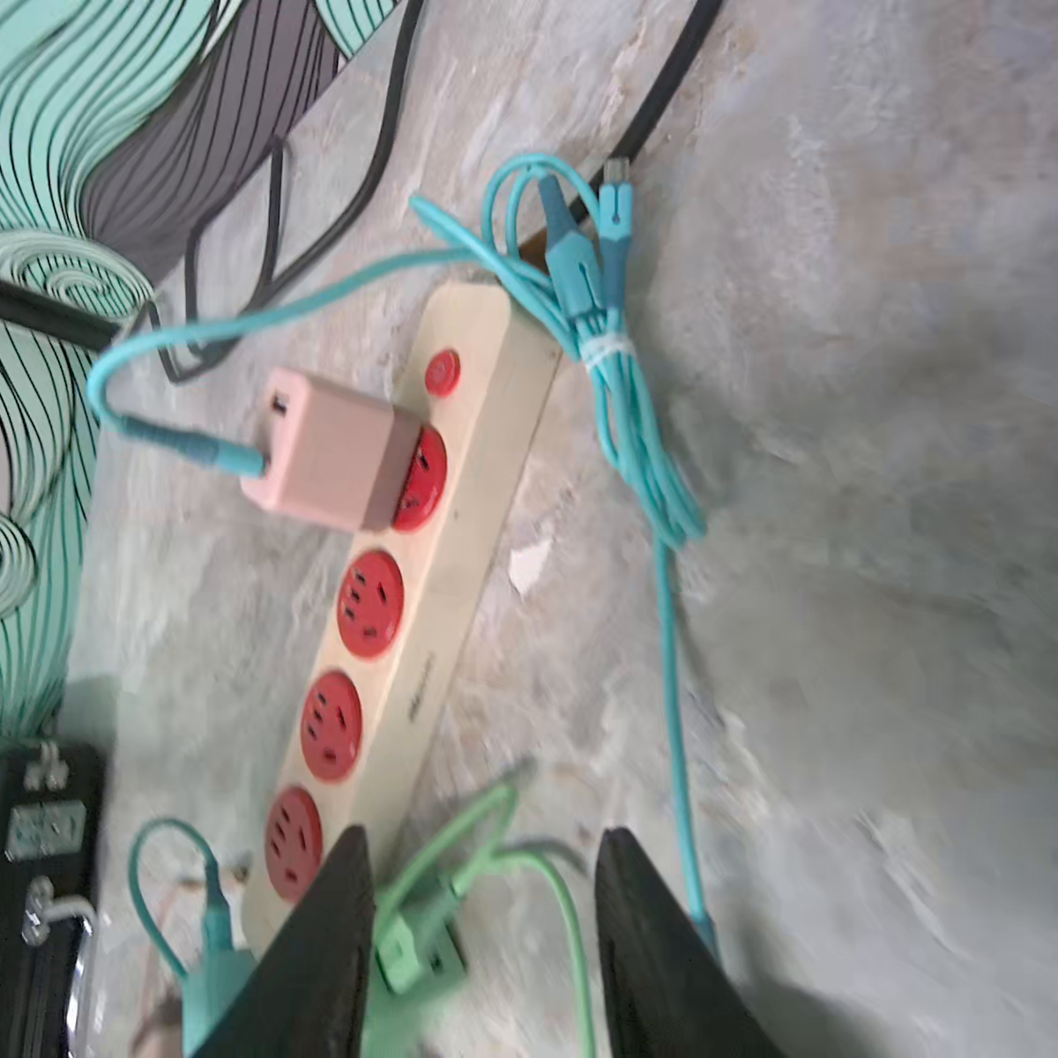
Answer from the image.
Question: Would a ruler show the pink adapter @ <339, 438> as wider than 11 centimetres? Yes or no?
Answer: No.

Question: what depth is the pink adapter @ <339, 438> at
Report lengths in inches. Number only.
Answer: 7.2

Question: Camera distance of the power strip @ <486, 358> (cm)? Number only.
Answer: 19.3

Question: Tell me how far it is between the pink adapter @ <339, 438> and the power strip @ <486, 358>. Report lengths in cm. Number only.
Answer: 5.3

